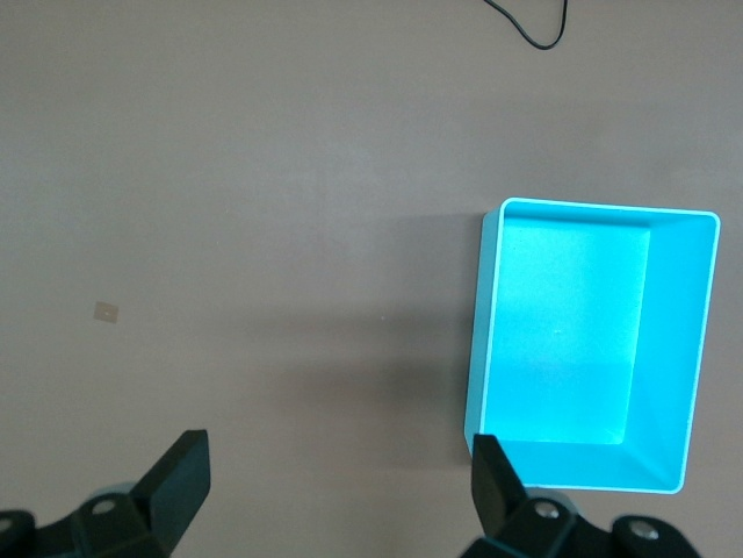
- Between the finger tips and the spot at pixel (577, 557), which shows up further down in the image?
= the spot at pixel (577, 557)
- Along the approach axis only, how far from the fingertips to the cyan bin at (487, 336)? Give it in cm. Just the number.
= 33.3
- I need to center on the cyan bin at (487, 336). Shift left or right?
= right
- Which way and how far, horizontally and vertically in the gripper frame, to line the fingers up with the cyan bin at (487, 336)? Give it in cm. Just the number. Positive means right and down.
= [13.9, 4.1]
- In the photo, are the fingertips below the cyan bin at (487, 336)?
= yes
